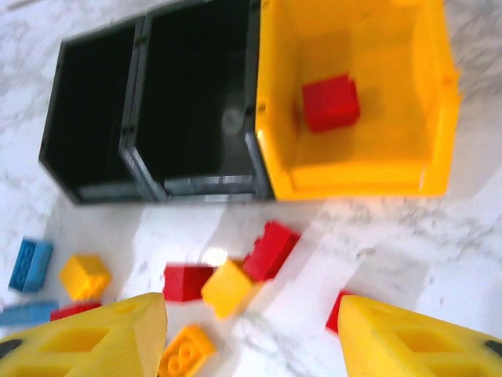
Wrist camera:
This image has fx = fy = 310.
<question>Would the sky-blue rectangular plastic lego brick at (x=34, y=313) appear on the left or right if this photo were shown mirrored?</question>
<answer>right</answer>
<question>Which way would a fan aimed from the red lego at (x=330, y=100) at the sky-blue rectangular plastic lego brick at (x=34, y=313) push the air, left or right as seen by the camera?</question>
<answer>left</answer>
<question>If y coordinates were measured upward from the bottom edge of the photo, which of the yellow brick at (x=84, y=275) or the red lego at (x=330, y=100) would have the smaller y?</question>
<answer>the yellow brick</answer>
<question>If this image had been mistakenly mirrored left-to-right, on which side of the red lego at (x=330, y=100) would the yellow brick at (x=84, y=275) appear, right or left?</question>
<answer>right</answer>
